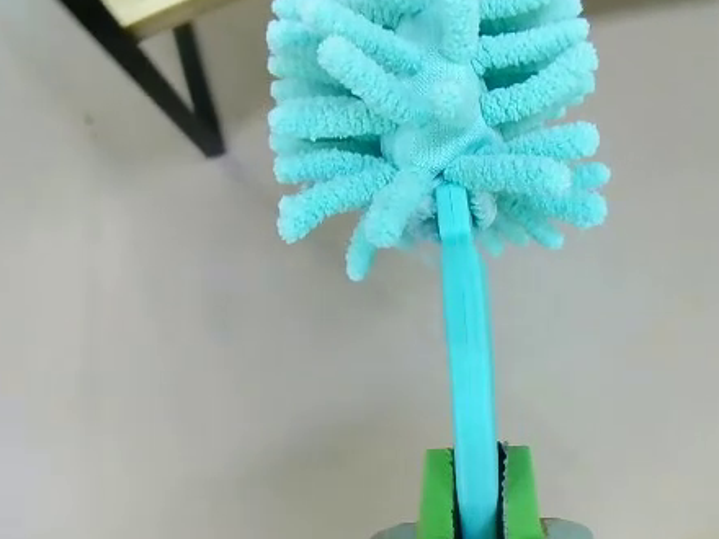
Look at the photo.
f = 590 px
How far away does the spot at pixel (680, 71) sit from the point where this was shot?
Options: 59 cm | 35 cm | 20 cm | 12 cm
35 cm

Estimate depth: the spot at pixel (348, 433).
Options: 137 cm | 33 cm | 67 cm
33 cm

From where this photo was taken, how far away is the spot at pixel (716, 253)?
Options: 64 cm | 120 cm | 18 cm | 34 cm
34 cm

Range to the spot at pixel (247, 56)?
Options: 35 cm | 20 cm
35 cm

What distance separates the spot at pixel (208, 106) from the spot at pixel (348, 433)?
Options: 21 cm | 35 cm
21 cm

The spot at pixel (208, 106) — depth?
Options: 55 cm | 87 cm | 137 cm | 35 cm
35 cm

Estimate the distance between the camera and the spot at pixel (170, 221).
Options: 153 cm | 34 cm | 72 cm | 16 cm
34 cm

